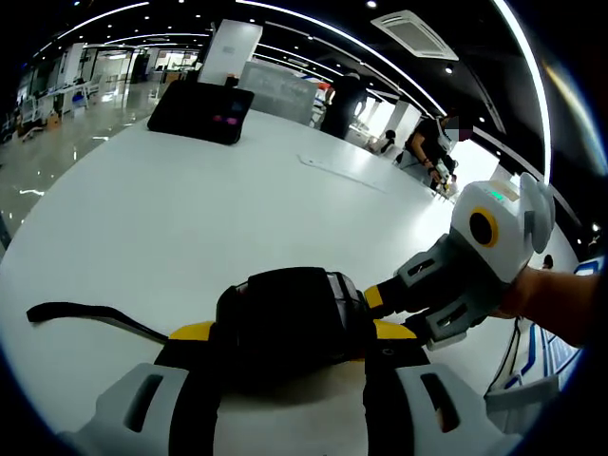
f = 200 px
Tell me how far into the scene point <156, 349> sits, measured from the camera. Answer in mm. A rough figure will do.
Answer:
Approximately 95 millimeters.
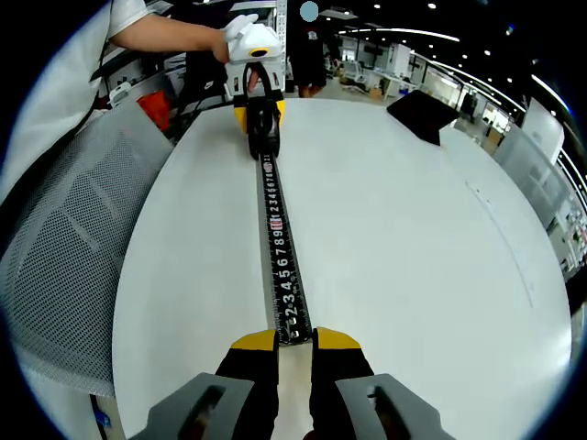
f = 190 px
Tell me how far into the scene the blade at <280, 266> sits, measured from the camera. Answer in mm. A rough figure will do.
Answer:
Approximately 154 millimeters.
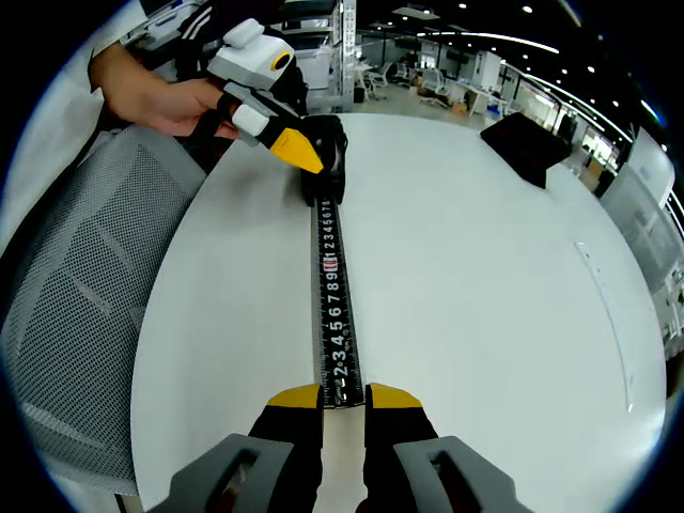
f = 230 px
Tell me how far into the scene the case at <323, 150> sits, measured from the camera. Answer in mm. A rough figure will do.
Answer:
Approximately 193 millimeters.
